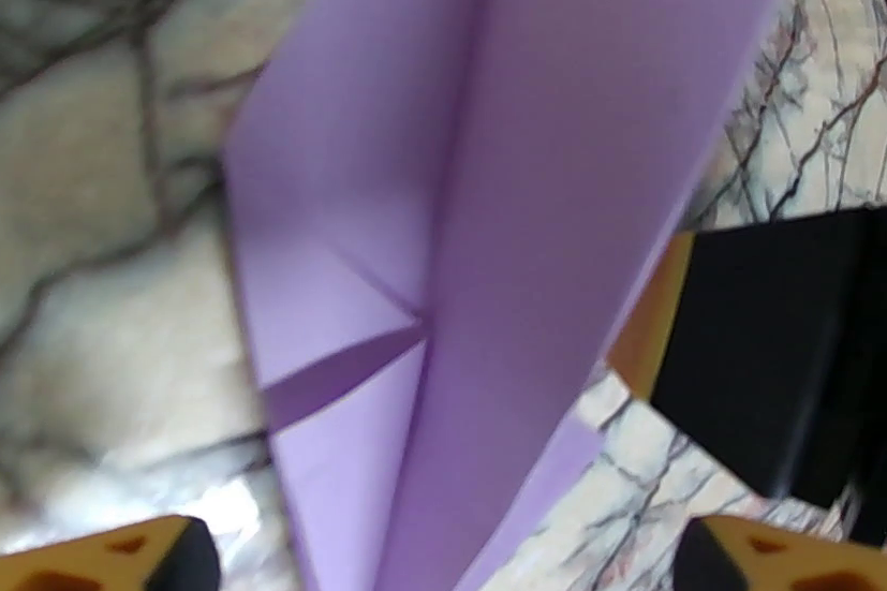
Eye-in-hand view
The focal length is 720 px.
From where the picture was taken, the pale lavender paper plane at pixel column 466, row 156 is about 14.2 cm away.
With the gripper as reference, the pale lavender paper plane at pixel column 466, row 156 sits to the right.
